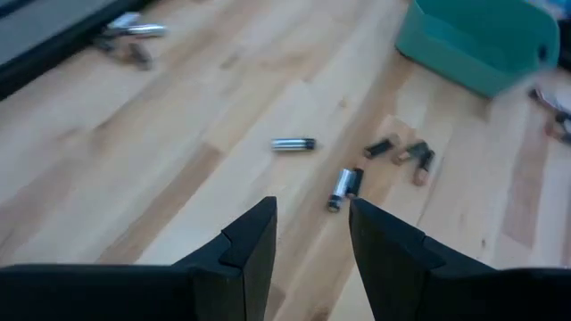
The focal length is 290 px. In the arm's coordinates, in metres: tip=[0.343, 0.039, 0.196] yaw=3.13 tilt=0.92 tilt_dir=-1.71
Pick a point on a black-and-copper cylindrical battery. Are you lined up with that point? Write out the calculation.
Black-and-copper cylindrical battery: pixel (423, 169)
Where the gripper would land if lowered vertically: (266, 291)
Gap right in the picture ≈ 0.180 m
Gap up in the picture ≈ 0.136 m
Picture right, in the arm's axes = (cos(yaw), sin(yaw)) = (cos(3.13), sin(3.13)) = (-1.000, 0.012)
Picture up, in the arm's axes = (-sin(yaw), cos(yaw)) = (-0.012, -1.000)
Move = gap right × picture right + gap up × picture up = 0.180 × (-1.000, 0.012) + 0.136 × (-0.012, -1.000) = (-0.182, -0.134) m
New position = tip + move = (0.343, 0.039) + (-0.182, -0.134) = (0.161, -0.095) m
Length of the move = √((-0.182)² + (-0.134)²) = 0.226 m
Lined up (within 0.02 m)? 0.226 ≥ 0.02, so no
